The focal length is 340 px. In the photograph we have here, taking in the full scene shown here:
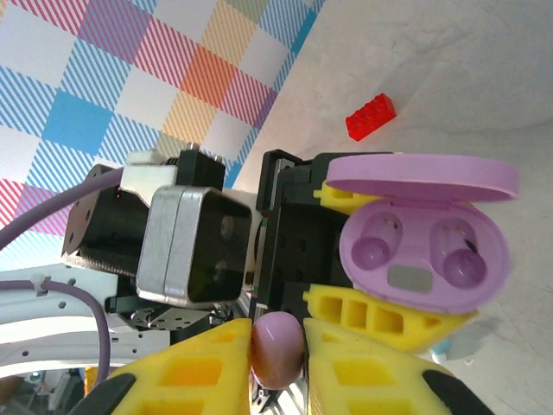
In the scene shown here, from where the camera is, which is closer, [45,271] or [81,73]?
[45,271]

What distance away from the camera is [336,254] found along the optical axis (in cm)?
18.7

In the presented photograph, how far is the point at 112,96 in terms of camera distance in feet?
1.92

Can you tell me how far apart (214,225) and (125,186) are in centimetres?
5.0

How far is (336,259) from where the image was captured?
185 millimetres

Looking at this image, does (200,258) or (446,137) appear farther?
(446,137)

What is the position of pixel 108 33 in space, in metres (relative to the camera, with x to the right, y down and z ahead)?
(-0.264, -0.283, 0.542)

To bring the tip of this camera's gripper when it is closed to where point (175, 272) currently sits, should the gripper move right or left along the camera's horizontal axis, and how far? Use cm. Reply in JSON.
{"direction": "left", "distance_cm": 3.4}

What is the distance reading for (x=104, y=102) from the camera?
58.3 centimetres

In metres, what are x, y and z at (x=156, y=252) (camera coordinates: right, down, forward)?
(-0.040, 0.015, 0.117)

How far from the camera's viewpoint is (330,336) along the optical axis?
7.9cm

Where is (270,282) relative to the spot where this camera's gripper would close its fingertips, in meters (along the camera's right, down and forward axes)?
(-0.002, 0.000, 0.070)

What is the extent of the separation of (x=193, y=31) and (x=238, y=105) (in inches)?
6.26

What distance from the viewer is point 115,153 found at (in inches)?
24.65

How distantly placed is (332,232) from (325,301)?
2.05 inches

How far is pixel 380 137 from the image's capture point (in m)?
0.45

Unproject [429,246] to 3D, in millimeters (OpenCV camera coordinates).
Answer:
(57, 14, 123)

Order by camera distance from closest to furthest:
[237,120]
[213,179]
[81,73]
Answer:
[213,179] → [81,73] → [237,120]

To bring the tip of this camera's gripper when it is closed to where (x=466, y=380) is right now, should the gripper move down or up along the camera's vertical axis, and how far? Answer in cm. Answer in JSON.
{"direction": "down", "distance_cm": 12.1}

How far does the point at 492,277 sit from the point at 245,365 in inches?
3.54

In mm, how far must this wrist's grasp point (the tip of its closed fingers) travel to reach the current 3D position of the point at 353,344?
26

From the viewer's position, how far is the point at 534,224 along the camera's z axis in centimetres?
29.6

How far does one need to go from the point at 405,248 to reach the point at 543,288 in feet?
0.78

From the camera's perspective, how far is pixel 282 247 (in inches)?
6.61

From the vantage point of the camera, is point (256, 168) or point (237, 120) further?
point (237, 120)

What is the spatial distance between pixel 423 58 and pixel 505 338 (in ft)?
1.09

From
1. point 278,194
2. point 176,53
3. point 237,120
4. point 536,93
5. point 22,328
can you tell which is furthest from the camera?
point 237,120
